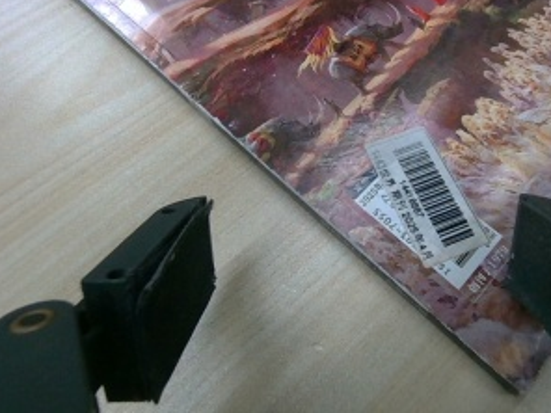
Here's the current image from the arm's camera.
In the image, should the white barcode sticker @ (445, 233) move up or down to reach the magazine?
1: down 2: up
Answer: 2: up
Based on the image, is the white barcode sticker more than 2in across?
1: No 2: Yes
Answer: 1: No
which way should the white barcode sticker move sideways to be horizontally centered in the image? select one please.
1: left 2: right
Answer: 1: left
